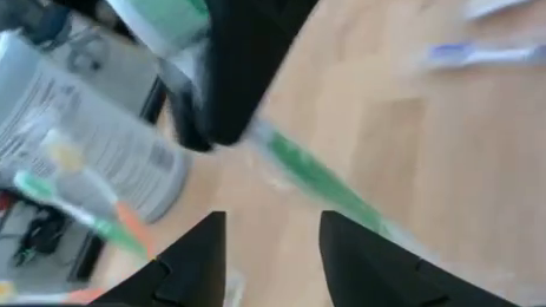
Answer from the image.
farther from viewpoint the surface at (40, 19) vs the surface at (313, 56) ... The surface at (40, 19)
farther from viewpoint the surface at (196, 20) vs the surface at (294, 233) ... The surface at (294, 233)
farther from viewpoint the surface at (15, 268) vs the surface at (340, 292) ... The surface at (15, 268)
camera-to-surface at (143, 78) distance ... 264.0 centimeters
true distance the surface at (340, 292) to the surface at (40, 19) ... 380.3 centimeters
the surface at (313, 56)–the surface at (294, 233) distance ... 18.6 centimeters
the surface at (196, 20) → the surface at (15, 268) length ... 301.2 centimeters
